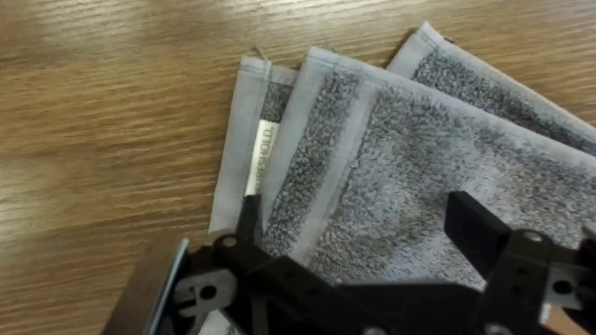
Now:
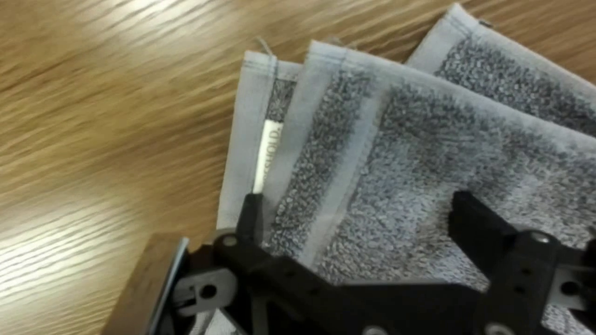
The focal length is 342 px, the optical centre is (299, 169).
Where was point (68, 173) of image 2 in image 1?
out of view
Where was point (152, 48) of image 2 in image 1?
out of view
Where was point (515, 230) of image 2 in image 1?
on the gripper
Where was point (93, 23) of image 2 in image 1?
out of view
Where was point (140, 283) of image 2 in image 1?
on the gripper
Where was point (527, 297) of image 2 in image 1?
on the gripper
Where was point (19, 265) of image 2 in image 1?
out of view
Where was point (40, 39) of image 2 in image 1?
out of view
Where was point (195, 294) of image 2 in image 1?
on the gripper
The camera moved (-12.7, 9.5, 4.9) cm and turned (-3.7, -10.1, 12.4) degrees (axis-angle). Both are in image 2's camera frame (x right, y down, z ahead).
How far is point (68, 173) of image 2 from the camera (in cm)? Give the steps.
In image 1: out of view, so can't triangulate
Estimated depth ≈ 16.7 cm
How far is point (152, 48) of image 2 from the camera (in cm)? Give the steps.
In image 1: out of view, so can't triangulate
Estimated depth ≈ 14.8 cm
